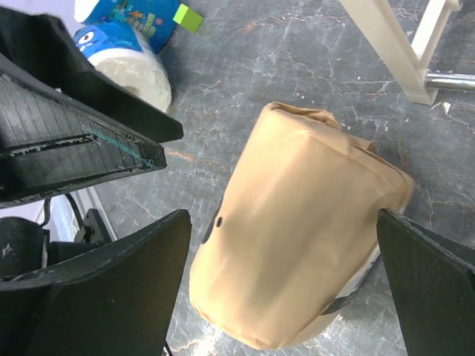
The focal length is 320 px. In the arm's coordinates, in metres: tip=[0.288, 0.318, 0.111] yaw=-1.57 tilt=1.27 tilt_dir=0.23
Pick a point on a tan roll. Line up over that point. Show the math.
Tan roll: pixel (286, 255)
Spot straight below the gripper: (283, 215)
Error right in the image: about -0.004 m
Error up in the image: about -0.017 m
Image right, in the arm's axes = (cos(yaw), sin(yaw)) = (cos(-1.57), sin(-1.57)) = (0.001, -1.000)
Image up, in the arm's axes = (-sin(yaw), cos(yaw)) = (1.000, 0.001)
Move = error right * image right + error up * image up = -0.004 * (0.001, -1.000) + (-0.017) * (1.000, 0.001) = (-0.017, 0.004) m
Goal = tip + move = (0.288, 0.318) + (-0.017, 0.004) = (0.271, 0.322) m
Distance to move = sqrt((-0.017)^2 + 0.004^2) = 0.017 m
Lined up to begin with (within 0.02 m)? 0.017 < 0.02, so yes
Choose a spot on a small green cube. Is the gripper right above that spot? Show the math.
Small green cube: pixel (188, 18)
Spot straight below the gripper: (283, 215)
Error right in the image: about -0.214 m
Error up in the image: about 0.300 m
Image right, in the arm's axes = (cos(yaw), sin(yaw)) = (cos(-1.57), sin(-1.57)) = (0.001, -1.000)
Image up, in the arm's axes = (-sin(yaw), cos(yaw)) = (1.000, 0.001)
Move = error right * image right + error up * image up = -0.214 * (0.001, -1.000) + 0.300 * (1.000, 0.001) = (0.300, 0.214) m
Goal = tip + move = (0.288, 0.318) + (0.300, 0.214) = (0.588, 0.532) m
Distance to move = sqrt(0.300^2 + 0.214^2) = 0.369 m
Lined up (within 0.02 m)? 0.369 >= 0.02, so no
